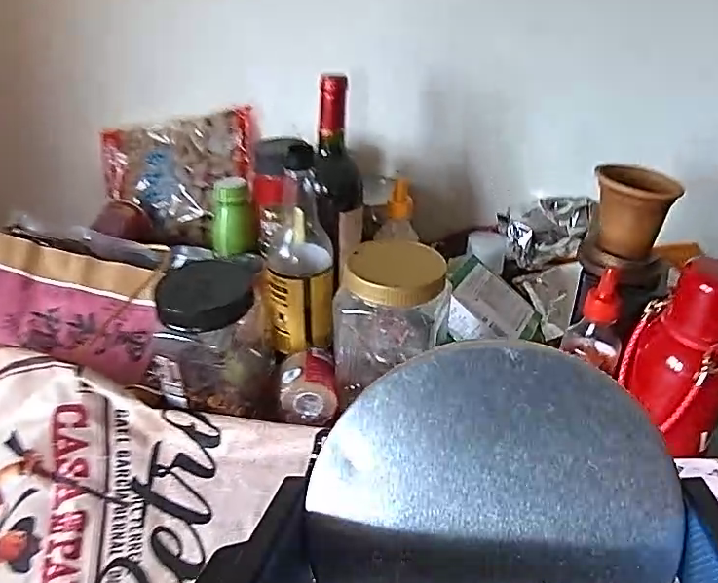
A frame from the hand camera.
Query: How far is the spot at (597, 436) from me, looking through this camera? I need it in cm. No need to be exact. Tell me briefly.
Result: Roughly 10 cm from the viewpoint.
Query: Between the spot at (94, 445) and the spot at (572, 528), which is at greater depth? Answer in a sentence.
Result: I think the spot at (94, 445).
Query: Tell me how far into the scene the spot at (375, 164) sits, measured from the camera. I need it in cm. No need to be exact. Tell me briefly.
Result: Maybe 70 cm.
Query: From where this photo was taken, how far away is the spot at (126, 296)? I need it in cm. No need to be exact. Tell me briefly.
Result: Close to 61 cm.
